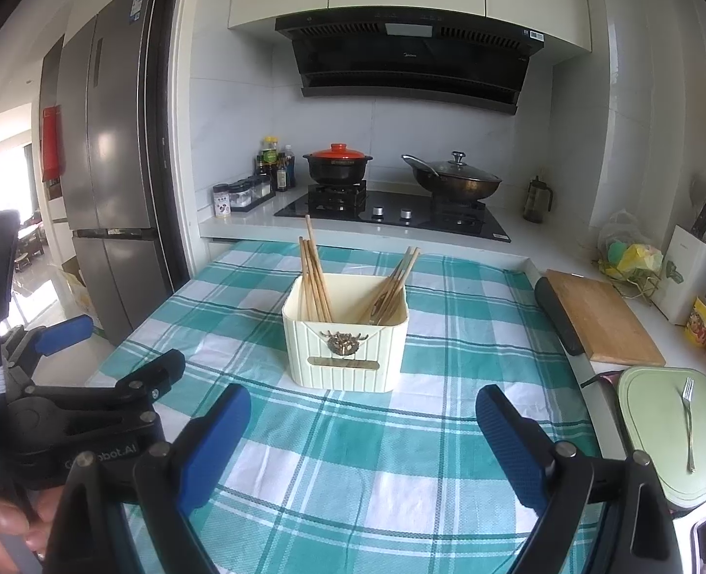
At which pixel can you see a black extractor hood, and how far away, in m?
(410, 54), 0.841 m

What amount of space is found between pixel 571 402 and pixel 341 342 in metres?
0.39

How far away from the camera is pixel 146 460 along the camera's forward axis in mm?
63

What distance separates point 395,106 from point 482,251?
77.3cm

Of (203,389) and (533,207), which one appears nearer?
(203,389)

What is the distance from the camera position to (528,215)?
1081 millimetres

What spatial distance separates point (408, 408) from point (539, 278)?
0.49m

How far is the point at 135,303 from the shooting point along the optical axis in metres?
1.11

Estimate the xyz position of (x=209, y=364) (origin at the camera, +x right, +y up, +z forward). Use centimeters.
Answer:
(-23.9, -12.6, 44.9)

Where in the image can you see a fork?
(688, 421)

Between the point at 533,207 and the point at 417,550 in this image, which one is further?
the point at 533,207

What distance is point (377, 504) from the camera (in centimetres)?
27.0

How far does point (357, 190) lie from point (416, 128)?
1.392ft

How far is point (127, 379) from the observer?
111 millimetres

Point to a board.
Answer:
[661, 450]

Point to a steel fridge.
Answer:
[112, 156]

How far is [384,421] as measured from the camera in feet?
1.22

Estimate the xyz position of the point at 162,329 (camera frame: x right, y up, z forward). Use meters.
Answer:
(-0.384, -0.081, 0.514)

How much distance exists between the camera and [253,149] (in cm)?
114.7

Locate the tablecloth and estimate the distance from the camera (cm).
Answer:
[366,474], 30.4 cm

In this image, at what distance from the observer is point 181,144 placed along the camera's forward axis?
726 millimetres

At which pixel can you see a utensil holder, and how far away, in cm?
(345, 343), 36.8 cm

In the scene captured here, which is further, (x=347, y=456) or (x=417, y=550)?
(x=347, y=456)
